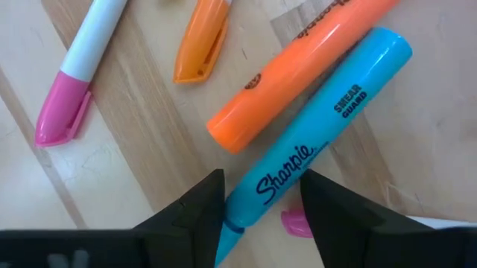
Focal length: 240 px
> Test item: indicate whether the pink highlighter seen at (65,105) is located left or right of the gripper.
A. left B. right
A
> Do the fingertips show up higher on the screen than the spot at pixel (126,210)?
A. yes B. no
A
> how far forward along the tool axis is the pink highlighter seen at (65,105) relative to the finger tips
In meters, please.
0.010 meters
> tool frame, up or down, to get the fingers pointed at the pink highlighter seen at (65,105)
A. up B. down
A
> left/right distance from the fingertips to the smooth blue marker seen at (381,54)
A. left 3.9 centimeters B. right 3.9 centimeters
B
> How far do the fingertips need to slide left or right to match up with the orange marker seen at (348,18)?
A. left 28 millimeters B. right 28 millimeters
B
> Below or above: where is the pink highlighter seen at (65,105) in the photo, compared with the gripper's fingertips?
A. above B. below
A
